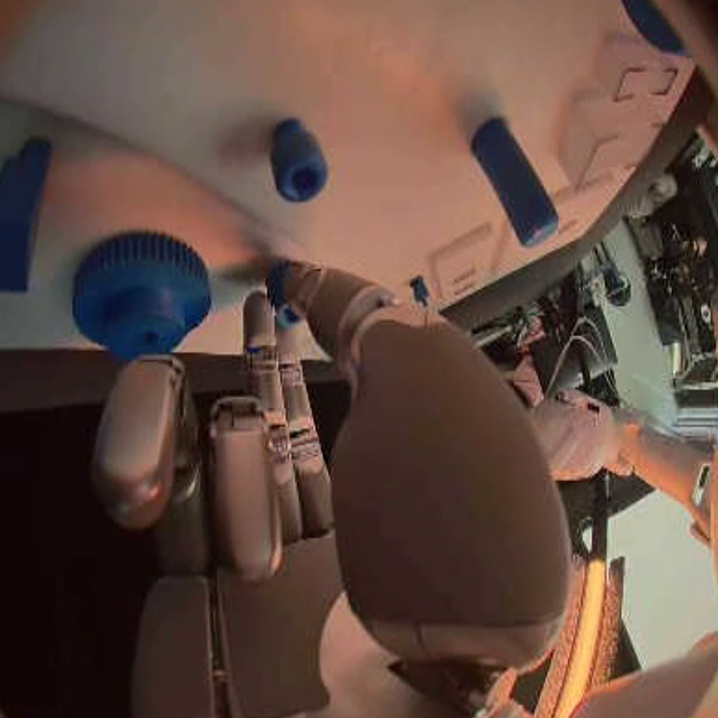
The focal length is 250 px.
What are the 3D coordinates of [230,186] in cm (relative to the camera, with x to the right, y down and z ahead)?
(-4.1, -4.7, 6.9)

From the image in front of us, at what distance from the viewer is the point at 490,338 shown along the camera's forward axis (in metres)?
1.45

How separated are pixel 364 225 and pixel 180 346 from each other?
13.0 cm

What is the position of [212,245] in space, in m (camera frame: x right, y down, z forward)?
(-0.060, -0.039, 0.090)

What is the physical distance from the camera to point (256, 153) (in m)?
0.06

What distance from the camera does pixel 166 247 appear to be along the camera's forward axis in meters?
0.07

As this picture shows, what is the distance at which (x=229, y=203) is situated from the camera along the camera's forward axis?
0.08 m

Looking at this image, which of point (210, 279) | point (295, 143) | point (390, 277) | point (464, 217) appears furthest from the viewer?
point (390, 277)

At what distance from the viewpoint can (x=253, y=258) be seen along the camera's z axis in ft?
0.36

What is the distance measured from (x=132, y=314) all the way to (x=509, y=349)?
188.2 centimetres

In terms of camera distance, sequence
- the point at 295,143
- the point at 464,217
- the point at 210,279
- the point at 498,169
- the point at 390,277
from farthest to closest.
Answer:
the point at 390,277, the point at 464,217, the point at 210,279, the point at 498,169, the point at 295,143

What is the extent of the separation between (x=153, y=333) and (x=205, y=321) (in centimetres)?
5.1

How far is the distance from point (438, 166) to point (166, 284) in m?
0.12

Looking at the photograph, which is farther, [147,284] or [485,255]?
[485,255]

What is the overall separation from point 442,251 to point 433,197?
0.07 metres

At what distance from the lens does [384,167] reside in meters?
0.09

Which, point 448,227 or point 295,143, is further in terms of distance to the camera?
point 448,227

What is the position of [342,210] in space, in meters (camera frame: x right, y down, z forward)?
(-0.007, -0.053, 0.105)

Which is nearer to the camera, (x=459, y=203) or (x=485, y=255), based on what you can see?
(x=459, y=203)

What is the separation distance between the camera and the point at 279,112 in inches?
2.13

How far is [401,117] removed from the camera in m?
0.07

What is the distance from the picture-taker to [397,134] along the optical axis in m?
0.07

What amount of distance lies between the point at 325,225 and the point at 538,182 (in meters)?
0.09
